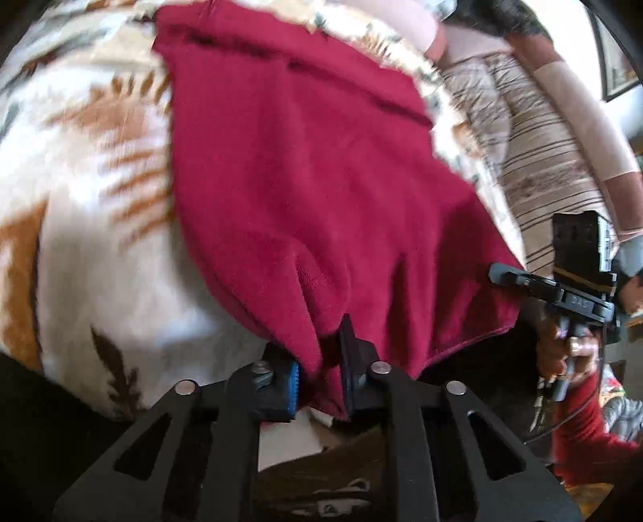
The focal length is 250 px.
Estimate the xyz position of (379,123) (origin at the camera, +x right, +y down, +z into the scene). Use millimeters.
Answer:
(71, -161, 247)

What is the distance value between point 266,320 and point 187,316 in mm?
59

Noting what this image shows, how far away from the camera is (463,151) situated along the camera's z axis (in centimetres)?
42.3

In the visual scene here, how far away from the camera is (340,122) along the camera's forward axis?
215 millimetres

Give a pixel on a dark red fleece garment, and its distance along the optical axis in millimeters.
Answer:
(305,173), 163 millimeters

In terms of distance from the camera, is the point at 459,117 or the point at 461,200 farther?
the point at 459,117

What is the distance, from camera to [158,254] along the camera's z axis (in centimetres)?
11.8

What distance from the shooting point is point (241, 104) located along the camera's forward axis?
16.0 centimetres

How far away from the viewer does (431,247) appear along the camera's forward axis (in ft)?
0.743

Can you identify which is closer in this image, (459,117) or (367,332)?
(367,332)

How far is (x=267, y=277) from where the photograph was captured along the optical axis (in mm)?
108

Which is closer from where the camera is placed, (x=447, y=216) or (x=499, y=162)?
(x=447, y=216)

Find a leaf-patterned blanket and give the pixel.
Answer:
(92, 209)

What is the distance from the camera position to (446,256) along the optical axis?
23.6 cm

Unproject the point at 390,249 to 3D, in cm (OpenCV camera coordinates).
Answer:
(6.0, -1.1, 20.0)

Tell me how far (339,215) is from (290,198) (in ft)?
0.154

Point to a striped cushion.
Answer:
(534, 161)

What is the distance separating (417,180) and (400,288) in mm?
130

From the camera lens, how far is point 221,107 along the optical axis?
151 mm

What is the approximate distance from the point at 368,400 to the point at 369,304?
0.352 ft
